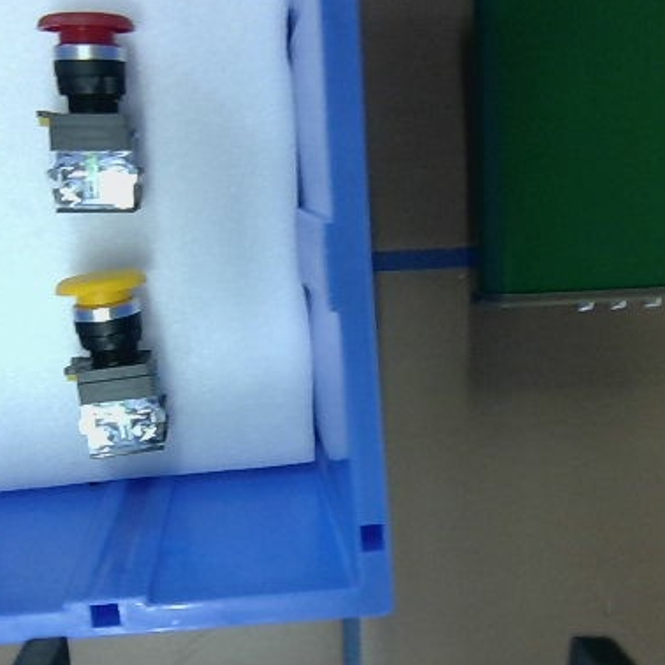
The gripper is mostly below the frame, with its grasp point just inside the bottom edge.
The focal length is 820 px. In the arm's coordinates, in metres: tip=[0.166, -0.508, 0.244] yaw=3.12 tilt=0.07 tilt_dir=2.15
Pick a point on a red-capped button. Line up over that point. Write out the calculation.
Red-capped button: pixel (80, 27)
Where the gripper would land: (274, 404)
Offset right in the image ≈ -0.072 m
Offset up in the image ≈ 0.158 m
Image right, in the arm's axes = (cos(yaw), sin(yaw)) = (cos(3.12), sin(3.12)) = (-1.000, 0.022)
Image up, in the arm's axes = (-sin(yaw), cos(yaw)) = (-0.022, -1.000)
Move = offset right × image right + offset up × image up = -0.072 × (-1.000, 0.022) + 0.158 × (-0.022, -1.000) = (0.069, -0.160) m
New position = tip + move = (0.166, -0.508) + (0.069, -0.160) = (0.235, -0.668) m
Distance to move = √(0.069² + (-0.160)²) = 0.174 m
Lined up before the move (within 0.02 m)? 0.174 ≥ 0.02, so no
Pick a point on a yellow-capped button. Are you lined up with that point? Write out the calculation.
Yellow-capped button: pixel (108, 287)
Where the gripper would land: (274, 404)
Offset right in the image ≈ -0.069 m
Offset up in the image ≈ 0.059 m
Image right, in the arm's axes = (cos(yaw), sin(yaw)) = (cos(3.12), sin(3.12)) = (-1.000, 0.022)
Image up, in the arm's axes = (-sin(yaw), cos(yaw)) = (-0.022, -1.000)
Move = offset right × image right + offset up × image up = -0.069 × (-1.000, 0.022) + 0.059 × (-0.022, -1.000) = (0.068, -0.061) m
New position = tip + move = (0.166, -0.508) + (0.068, -0.061) = (0.234, -0.569) m
Distance to move = √(0.068² + (-0.061)²) = 0.091 m
Lined up (within 0.02 m)? 0.091 ≥ 0.02, so no
